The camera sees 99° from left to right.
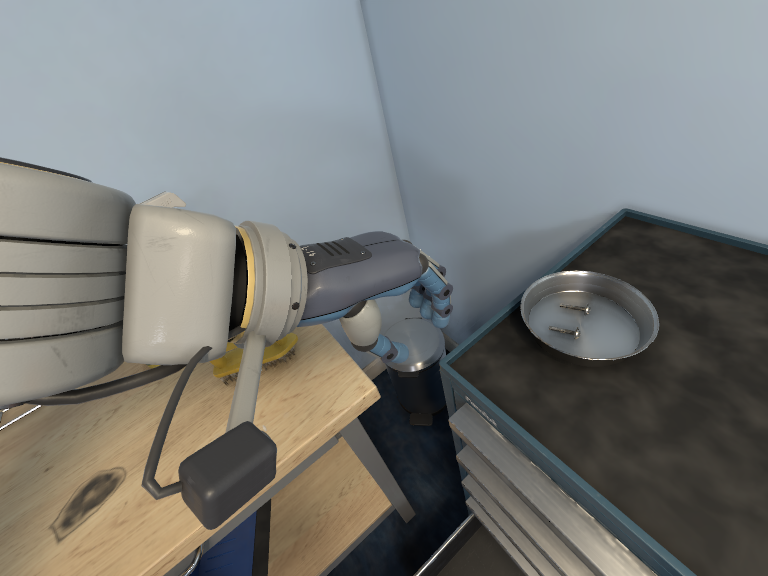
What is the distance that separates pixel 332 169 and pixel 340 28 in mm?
343

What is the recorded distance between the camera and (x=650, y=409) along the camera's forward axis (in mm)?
355

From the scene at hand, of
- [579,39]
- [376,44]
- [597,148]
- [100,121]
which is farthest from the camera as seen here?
[376,44]

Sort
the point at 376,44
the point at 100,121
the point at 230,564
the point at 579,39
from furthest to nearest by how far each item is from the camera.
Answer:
1. the point at 230,564
2. the point at 376,44
3. the point at 100,121
4. the point at 579,39

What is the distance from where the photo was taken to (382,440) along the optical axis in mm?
1363

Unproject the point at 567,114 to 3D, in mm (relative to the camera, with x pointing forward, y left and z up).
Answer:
(584, -326, 309)

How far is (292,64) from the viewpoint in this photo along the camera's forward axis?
2.650 feet

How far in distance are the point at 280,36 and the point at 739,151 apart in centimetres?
88.7

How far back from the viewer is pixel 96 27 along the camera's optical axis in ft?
1.97

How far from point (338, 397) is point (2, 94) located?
0.79 meters

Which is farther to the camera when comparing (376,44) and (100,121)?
(376,44)

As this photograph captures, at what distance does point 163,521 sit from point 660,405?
2.142ft

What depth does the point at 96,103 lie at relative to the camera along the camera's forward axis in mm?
643

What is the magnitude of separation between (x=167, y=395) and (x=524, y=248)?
2.836 feet

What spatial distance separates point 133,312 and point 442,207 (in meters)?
0.98

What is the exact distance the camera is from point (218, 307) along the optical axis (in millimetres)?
134

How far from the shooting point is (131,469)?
21.04 inches

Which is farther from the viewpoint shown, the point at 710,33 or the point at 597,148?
the point at 597,148

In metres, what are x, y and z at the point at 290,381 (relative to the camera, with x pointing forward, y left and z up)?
(0.590, 0.168, -0.168)

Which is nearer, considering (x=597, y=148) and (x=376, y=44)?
(x=597, y=148)

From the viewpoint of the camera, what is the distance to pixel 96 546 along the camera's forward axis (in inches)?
18.10

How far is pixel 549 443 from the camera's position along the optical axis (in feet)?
1.16

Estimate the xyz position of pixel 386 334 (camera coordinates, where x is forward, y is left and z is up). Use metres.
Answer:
(1.280, -0.010, -0.181)
